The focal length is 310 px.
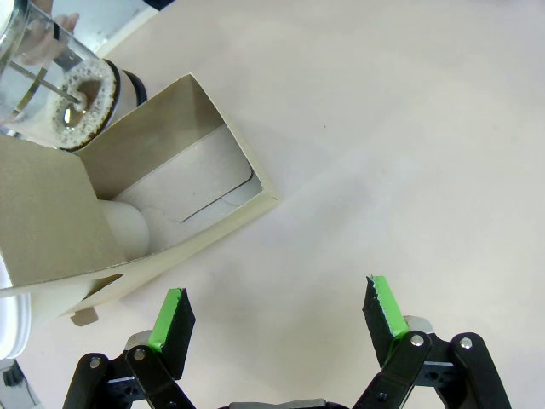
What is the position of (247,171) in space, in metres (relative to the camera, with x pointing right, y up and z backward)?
(-0.020, 0.030, -0.250)

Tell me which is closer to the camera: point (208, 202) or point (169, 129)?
point (169, 129)

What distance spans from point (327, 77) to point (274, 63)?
49 mm

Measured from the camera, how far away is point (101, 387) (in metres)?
0.078

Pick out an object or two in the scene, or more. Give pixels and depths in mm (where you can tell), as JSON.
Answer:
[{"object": "carrier", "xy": [163, 170], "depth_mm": 261}, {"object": "dark drink", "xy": [73, 91]}]

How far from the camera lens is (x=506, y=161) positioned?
21.9cm

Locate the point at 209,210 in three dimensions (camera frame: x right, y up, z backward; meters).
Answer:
(-0.052, -0.001, -0.252)

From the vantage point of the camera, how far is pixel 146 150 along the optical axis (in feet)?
0.748

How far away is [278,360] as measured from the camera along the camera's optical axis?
0.235 metres

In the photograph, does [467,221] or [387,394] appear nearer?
[387,394]

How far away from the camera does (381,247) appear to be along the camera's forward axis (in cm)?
23.1

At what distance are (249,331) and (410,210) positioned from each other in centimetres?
16.3

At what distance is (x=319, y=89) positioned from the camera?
24.8 cm

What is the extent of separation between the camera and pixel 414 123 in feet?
0.768

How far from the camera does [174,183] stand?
25.8 cm

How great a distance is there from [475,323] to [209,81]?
0.321m

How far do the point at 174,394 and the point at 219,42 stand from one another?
0.287 meters
